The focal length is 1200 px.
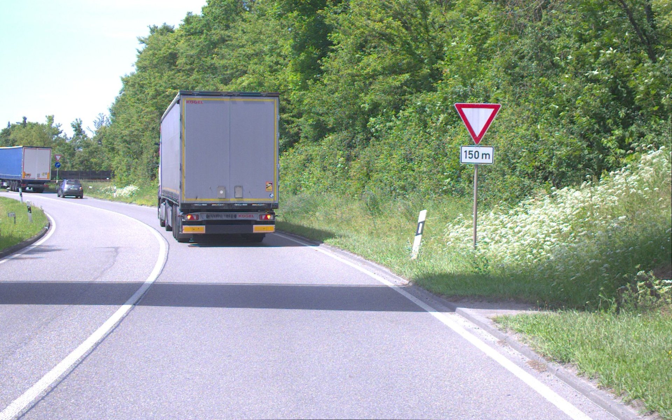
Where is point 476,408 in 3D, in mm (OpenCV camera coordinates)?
(1006, 1420, 8440)

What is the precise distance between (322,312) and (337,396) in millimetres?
5992

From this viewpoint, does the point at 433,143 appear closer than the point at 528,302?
No

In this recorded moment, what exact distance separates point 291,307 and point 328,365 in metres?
5.08

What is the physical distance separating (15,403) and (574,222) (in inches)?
494

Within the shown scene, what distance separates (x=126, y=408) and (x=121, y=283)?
37.2 ft

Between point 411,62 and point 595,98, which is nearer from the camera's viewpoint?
point 595,98

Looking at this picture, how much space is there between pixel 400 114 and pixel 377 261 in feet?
77.1

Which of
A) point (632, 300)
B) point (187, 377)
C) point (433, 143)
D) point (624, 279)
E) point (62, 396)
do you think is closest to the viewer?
point (62, 396)

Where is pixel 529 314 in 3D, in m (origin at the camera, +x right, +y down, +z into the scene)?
(2.25, 1.24, 13.77)

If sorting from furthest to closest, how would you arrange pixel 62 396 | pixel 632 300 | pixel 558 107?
pixel 558 107 > pixel 632 300 > pixel 62 396

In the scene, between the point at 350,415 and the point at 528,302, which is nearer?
the point at 350,415

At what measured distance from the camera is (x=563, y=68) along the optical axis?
27587 mm

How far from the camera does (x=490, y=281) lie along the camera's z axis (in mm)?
16431

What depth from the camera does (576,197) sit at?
20352mm

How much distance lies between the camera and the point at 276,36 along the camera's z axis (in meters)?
65.1

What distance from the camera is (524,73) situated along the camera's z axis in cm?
2890

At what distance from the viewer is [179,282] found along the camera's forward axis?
63.3ft

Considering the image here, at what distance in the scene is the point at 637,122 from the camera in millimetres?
23467

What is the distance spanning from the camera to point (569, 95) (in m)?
25.0

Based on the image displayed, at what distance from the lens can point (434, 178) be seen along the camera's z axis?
36.2 metres

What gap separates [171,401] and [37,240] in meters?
25.0

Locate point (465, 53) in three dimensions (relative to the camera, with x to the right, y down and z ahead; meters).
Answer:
(3.91, -4.48, 35.58)
